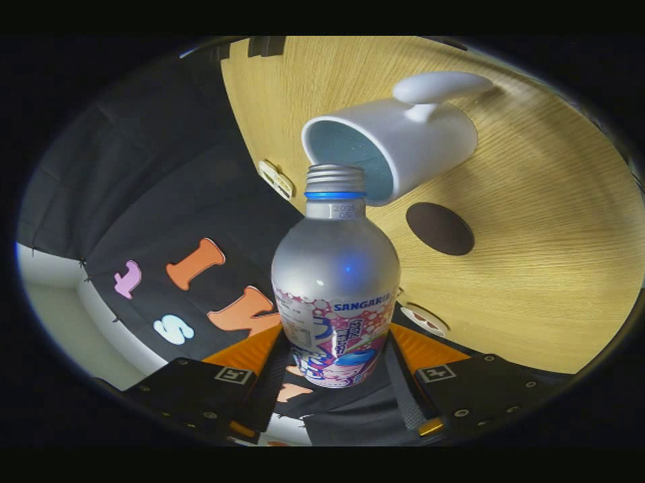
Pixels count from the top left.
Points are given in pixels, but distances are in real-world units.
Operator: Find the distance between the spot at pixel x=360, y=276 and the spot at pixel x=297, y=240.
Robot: 1.3 inches
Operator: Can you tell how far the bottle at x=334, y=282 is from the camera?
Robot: 3.4 inches
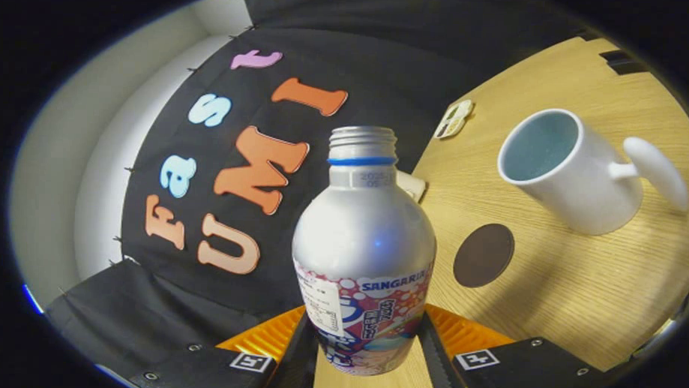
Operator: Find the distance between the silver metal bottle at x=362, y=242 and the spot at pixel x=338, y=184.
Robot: 1.1 inches
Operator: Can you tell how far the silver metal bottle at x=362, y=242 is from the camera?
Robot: 3.3 inches
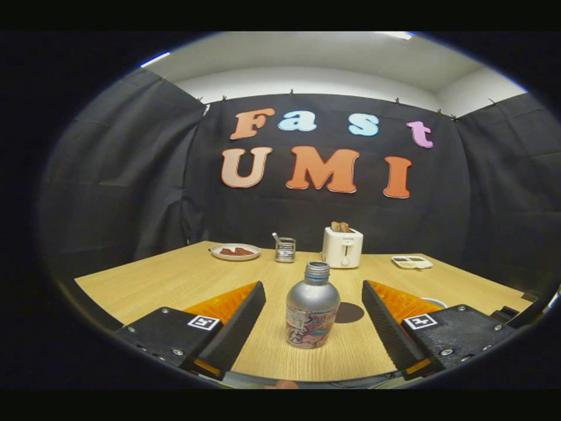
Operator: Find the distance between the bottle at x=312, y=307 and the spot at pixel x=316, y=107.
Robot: 39.5 inches
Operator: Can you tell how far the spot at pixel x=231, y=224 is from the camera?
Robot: 36.5 inches
